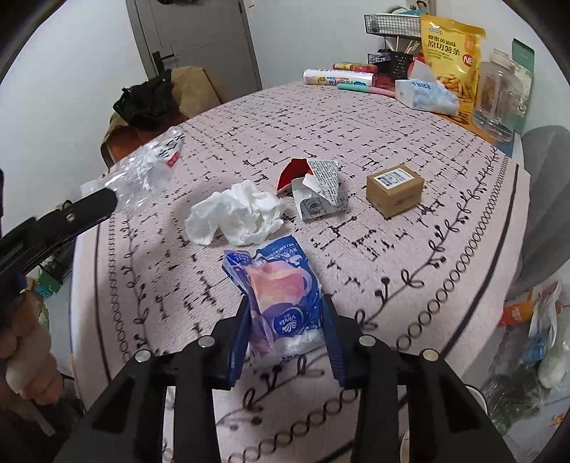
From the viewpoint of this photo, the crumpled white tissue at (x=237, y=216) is 160 millimeters away.
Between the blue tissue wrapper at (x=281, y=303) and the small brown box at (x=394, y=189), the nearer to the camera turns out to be the blue tissue wrapper.
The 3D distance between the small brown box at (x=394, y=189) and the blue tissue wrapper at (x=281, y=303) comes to 125 millimeters.
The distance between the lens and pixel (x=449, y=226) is 160 millimeters.
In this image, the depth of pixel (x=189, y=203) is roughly 230 millimeters.
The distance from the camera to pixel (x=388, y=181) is 162 millimeters.
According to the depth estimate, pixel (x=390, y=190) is 157 millimeters from the camera.
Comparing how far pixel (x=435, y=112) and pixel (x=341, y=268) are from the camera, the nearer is pixel (x=341, y=268).
